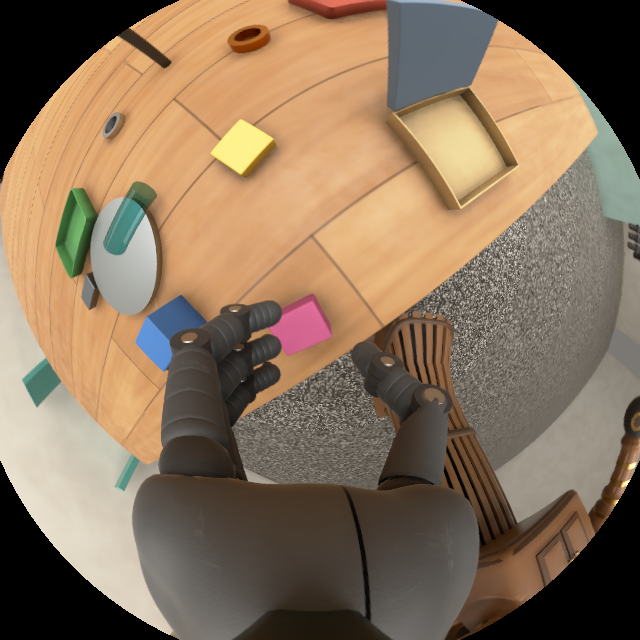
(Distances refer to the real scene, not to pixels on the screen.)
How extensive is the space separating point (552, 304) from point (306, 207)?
2.232 metres

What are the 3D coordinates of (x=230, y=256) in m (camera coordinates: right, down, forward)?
(-0.097, -0.069, 0.207)

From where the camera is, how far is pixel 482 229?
18.9cm

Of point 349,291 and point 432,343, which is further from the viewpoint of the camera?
point 432,343

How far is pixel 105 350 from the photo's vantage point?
0.264m

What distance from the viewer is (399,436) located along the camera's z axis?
71 millimetres

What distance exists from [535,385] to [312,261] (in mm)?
2949

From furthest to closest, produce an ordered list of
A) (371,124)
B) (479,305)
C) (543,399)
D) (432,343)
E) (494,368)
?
(543,399)
(494,368)
(479,305)
(432,343)
(371,124)

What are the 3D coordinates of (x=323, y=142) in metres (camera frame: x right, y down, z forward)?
(0.003, -0.177, 0.158)

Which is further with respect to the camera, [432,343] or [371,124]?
[432,343]

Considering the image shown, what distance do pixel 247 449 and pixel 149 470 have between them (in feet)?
3.138

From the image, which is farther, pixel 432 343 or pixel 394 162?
pixel 432 343

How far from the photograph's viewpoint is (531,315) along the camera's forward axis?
1.073 metres

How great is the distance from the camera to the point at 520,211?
0.562 feet

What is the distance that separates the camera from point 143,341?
0.171 meters

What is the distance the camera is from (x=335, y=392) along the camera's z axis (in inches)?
50.77

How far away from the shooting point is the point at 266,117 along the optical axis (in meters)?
0.142

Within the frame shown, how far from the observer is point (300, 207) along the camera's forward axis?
0.188 meters

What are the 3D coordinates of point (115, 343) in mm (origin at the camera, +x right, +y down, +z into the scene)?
(-377, 43, 256)

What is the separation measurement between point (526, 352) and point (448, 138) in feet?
6.840

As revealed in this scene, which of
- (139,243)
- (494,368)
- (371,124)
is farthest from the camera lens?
(494,368)

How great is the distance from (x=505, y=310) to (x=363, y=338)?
4.832ft

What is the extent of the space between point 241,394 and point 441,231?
24.6 cm
